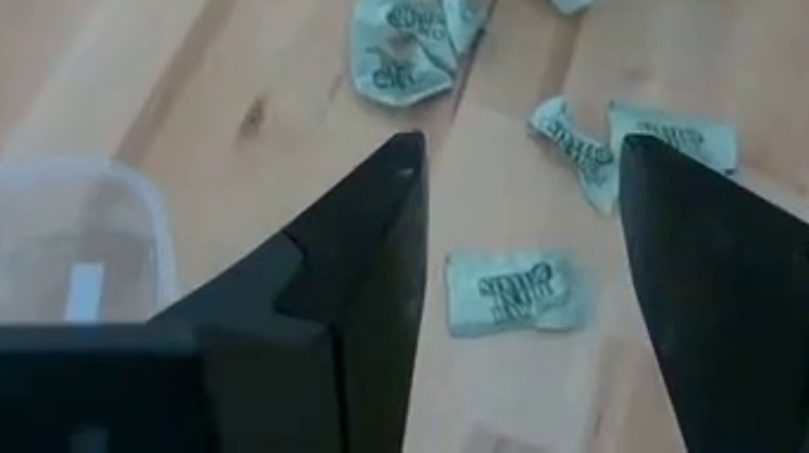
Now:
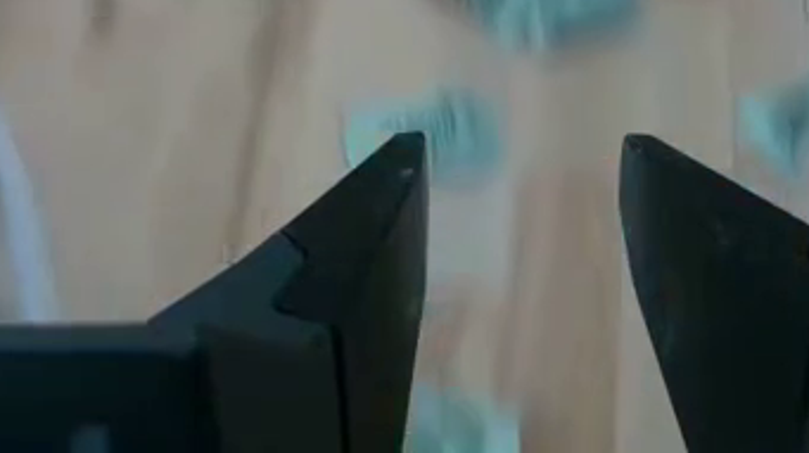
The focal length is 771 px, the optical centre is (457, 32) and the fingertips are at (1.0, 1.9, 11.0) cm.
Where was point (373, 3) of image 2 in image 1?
[490, 149]
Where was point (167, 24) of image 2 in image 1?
[306, 144]
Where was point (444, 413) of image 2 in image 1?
out of view
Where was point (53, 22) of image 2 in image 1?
[211, 128]
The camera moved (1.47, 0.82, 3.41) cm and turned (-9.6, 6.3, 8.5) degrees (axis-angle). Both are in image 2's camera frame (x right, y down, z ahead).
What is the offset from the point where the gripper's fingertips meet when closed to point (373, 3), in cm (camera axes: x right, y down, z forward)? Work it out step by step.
Same point in image 1: (490, 149)
Lens distortion: small
With the camera's turn undone = (490, 149) rotated by (9.6, -6.3, -8.5) degrees = (413, 19)
Parallax in x = 413 - 373 = 40 px
Pixels from centre = 413 - 457 = -44 px
Depth = (focal length * move right - pixels from centre * move ahead) / parallax = (771 * 1.47 - (-44) * 3.41) / 40 = (1133.37 - (-150.04)) / 40 = 1283.41 / 40 = 32.1 cm
Right of the camera = (x - centre x) * depth / focal length = (373 - 457) * 32.1 / 771 = -3.5 cm
Down from the camera = (y - centre y) * depth / focal length = (3 - 32) * 32.1 / 771 = -1.2 cm
From the fingertips = (right, down, depth) - fingertips = (-3.5, -1.2, 32.1) - (1.0, 1.9, 11.0) = (-4.5, -3.1, 21.1) cm
Between the fingers? no
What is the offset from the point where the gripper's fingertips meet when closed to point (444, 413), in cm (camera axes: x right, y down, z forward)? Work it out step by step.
Same point in image 1: out of view, so can't triangulate
Depth by eye: about 26.0 cm
Right of the camera: about -0.4 cm
Down from the camera: about 13.0 cm
From the fingertips = (right, down, depth) - fingertips = (-0.4, 13.0, 26.0) - (1.0, 1.9, 11.0) = (-1.4, 11.1, 15.0) cm
Between the fingers? no
